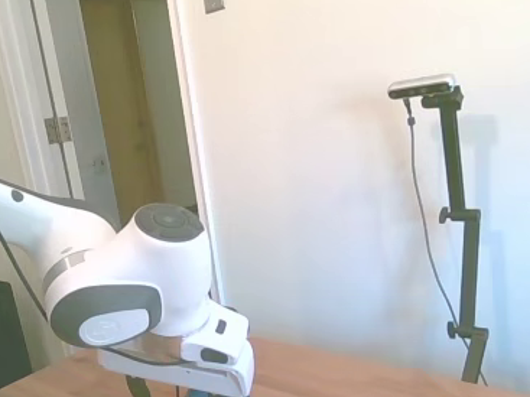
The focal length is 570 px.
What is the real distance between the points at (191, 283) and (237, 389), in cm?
18.0
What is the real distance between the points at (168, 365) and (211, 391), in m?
0.069
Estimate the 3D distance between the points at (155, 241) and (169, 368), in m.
0.215
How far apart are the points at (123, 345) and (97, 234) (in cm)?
16.0
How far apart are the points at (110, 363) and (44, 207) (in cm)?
22.4
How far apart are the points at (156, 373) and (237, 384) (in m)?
0.104
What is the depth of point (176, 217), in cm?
57.5
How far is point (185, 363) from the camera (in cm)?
69.0
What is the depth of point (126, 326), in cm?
56.5
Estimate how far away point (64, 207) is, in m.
0.624
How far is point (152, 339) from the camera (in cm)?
63.4
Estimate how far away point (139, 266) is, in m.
0.555
